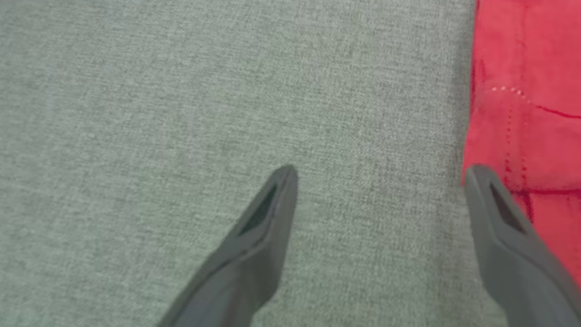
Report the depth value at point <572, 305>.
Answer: About 5.9 cm.
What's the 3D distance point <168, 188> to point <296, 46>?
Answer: It's about 7.1 cm.
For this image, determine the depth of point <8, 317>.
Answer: I'd estimate 13.4 cm.
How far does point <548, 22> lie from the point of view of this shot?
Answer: I'd say 12.6 cm.
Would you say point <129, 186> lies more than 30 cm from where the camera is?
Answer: No
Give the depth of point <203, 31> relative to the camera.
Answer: It's about 17.5 cm away.
